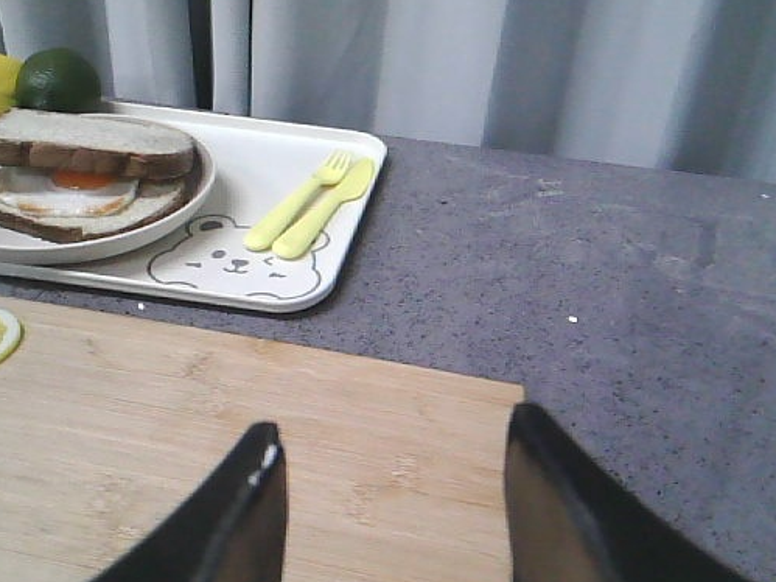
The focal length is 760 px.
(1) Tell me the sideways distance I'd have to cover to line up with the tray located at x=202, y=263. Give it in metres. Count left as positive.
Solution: 0.129
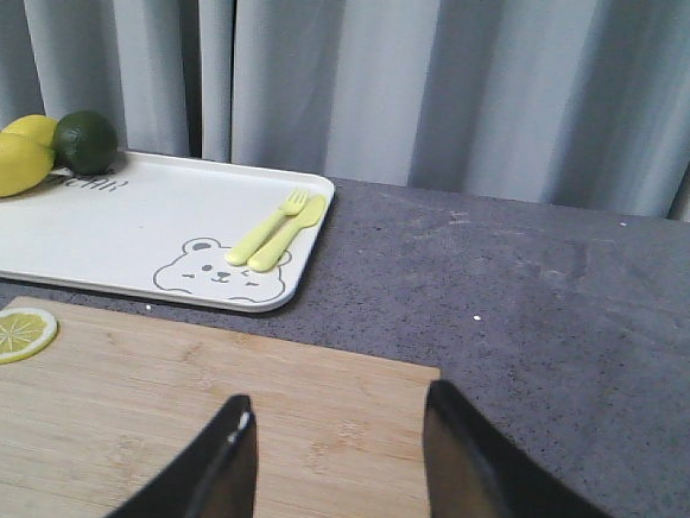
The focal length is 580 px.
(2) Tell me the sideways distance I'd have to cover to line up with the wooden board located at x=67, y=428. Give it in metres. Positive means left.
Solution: 0.162
